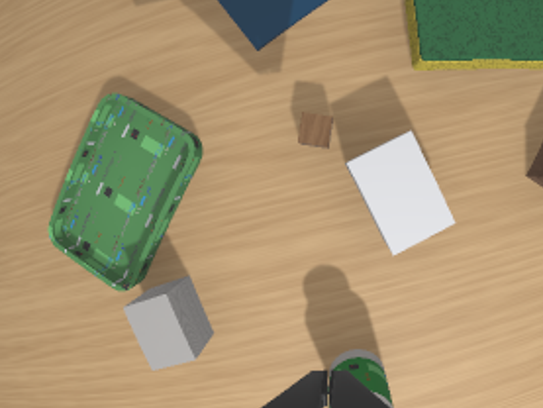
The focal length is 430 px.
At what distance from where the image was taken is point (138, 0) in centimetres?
31.9

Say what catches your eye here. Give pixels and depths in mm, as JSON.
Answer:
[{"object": "block", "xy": [169, 324], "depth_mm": 285}, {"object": "sponge", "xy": [481, 18], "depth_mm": 246}, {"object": "tray", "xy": [122, 191], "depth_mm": 332}]

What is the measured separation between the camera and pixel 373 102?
0.300 m

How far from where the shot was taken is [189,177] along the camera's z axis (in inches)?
12.48

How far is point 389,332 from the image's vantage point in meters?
0.314

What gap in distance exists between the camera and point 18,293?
1.192ft

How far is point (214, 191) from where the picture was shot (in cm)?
32.3
